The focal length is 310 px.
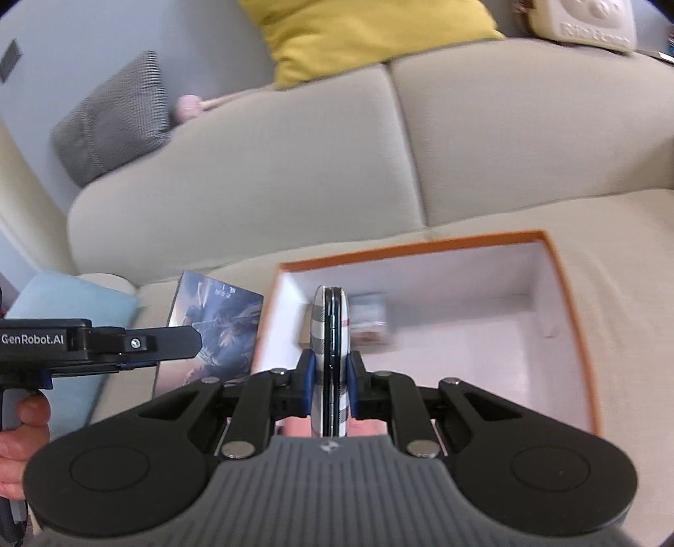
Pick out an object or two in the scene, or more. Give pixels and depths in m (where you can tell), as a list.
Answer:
- sofa seat (624, 269)
- orange box (573, 320)
- plaid case (332, 358): 0.122 m
- small carton (369, 320): 0.360 m

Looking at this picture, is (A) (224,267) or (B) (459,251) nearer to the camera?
(B) (459,251)

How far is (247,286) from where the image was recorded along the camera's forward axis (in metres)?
0.54

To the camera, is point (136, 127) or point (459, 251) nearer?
point (459, 251)

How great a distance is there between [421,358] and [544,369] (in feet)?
0.48

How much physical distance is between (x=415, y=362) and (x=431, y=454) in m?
0.31

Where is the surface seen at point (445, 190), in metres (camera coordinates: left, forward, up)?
(-0.168, 0.448, 0.142)

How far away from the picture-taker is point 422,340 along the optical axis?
364 mm

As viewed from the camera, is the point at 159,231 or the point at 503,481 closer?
the point at 503,481

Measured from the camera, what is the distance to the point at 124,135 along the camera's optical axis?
51.3cm

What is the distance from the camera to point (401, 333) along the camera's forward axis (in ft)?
1.24

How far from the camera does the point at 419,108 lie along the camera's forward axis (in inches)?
15.77

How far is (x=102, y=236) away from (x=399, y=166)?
0.73 m

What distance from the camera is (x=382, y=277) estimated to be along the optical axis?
35.5 centimetres

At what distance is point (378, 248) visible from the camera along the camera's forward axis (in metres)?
0.34

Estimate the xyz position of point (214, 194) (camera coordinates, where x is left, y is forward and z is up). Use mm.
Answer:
(241, 570, 175)

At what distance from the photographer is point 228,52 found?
19.24 inches

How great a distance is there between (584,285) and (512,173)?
0.635ft
